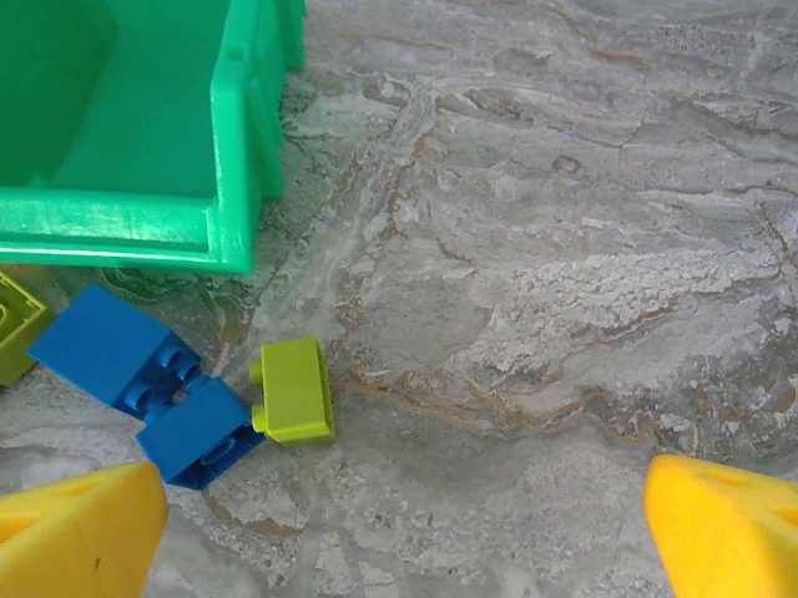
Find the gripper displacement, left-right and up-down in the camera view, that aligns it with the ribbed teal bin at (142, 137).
0.131 m left and 0.042 m up, roughly.
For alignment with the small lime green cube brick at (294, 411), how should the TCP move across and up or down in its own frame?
You'd move 0.036 m left and 0.029 m down.
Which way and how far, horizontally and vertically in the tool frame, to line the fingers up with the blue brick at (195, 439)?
Move the gripper 0.067 m left and 0.035 m down.
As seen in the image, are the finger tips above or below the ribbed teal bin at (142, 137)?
In the image, the finger tips are below the ribbed teal bin at (142, 137).
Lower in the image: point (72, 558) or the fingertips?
In the image, point (72, 558) appears lower than the fingertips.
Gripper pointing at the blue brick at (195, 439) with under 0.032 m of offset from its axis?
No.
